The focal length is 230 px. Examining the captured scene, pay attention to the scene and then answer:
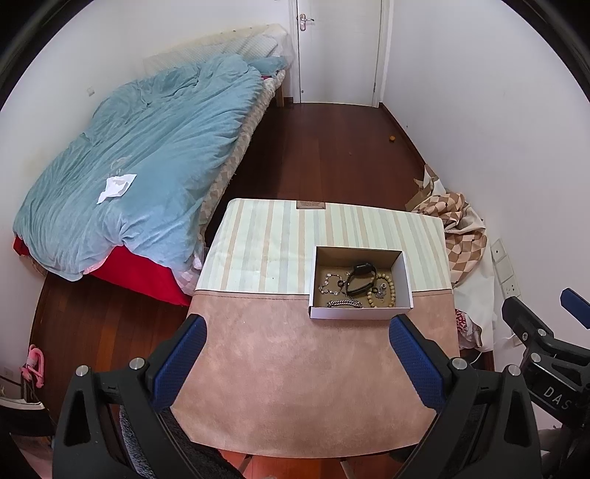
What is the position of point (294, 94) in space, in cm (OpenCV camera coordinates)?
(-2.2, -167.0, 202.0)

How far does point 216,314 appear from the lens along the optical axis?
0.43m

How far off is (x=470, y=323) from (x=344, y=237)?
0.60 m

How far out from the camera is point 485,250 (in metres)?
0.72

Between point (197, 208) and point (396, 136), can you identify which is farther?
point (396, 136)

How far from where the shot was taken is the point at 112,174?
21.67 inches

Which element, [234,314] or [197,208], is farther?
[197,208]

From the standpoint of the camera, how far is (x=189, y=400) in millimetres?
324

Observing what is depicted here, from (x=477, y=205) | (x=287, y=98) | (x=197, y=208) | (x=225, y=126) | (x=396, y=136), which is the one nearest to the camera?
(x=197, y=208)

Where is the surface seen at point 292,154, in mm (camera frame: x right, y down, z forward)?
(-25, -671, 1491)

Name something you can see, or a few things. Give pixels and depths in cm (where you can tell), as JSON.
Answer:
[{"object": "small cloth-covered table", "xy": [295, 386], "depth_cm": 34.8}, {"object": "thin linked chain", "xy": [330, 285]}, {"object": "black wristband", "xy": [360, 279], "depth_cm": 45.9}, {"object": "wooden bead bracelet", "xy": [383, 290]}, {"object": "blue duvet", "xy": [140, 165], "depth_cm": 46.1}, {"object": "silver chain bracelet", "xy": [344, 303]}]

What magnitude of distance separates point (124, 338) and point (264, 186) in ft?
3.76

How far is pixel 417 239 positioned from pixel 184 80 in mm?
1905

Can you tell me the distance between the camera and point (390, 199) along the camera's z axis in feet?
4.05

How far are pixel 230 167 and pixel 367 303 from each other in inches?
24.44

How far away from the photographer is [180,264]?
49.9cm

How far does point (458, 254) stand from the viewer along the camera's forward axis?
0.76 metres

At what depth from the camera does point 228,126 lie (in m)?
0.69
